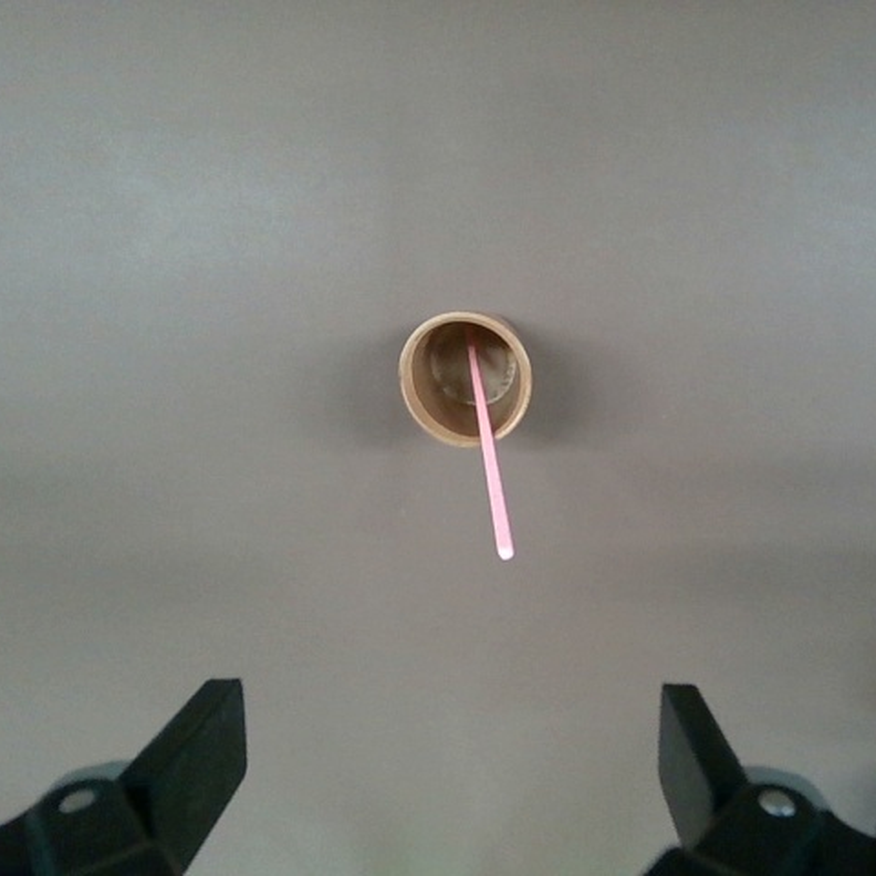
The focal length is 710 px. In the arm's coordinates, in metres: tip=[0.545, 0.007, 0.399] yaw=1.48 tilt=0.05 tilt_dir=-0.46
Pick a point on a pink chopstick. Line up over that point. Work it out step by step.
Pink chopstick: at (488, 429)
Spot straight below the gripper: (497, 433)
Gap right in the image ≈ -0.003 m
Gap up in the image ≈ 0.022 m
Image right, in the arm's axes = (cos(yaw), sin(yaw)) = (cos(1.48), sin(1.48)) = (0.091, 0.996)
Image up, in the arm's axes = (-sin(yaw), cos(yaw)) = (-0.996, 0.091)
Move = gap right · image right + gap up · image up = -0.003 · (0.091, 0.996) + 0.022 · (-0.996, 0.091) = (-0.022, -0.001) m
Target = tip + move = (0.545, 0.007) + (-0.022, -0.001) = (0.523, 0.006) m
Length of the move = √((-0.022)² + (-0.001)²) = 0.022 m
Lined up before moving (within 0.02 m)? 0.022 ≥ 0.02, so no
